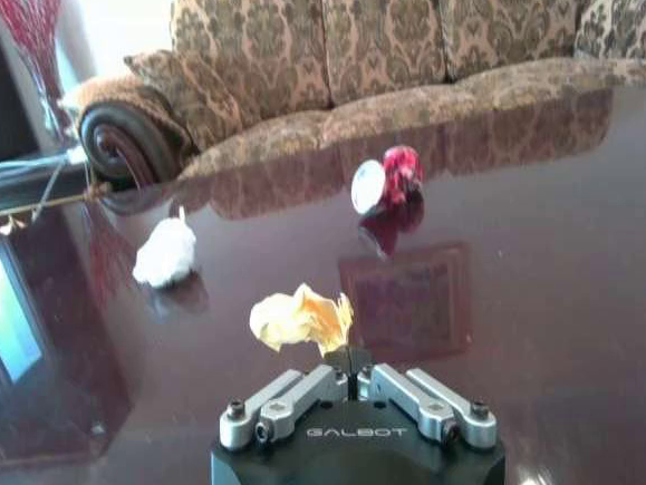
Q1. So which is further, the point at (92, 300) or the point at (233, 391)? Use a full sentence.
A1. As for the point at (92, 300) and the point at (233, 391), the farther away is the point at (92, 300).

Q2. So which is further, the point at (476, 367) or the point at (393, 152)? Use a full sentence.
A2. As for the point at (476, 367) and the point at (393, 152), the farther away is the point at (393, 152).

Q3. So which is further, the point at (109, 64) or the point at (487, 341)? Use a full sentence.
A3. As for the point at (109, 64) and the point at (487, 341), the farther away is the point at (109, 64).

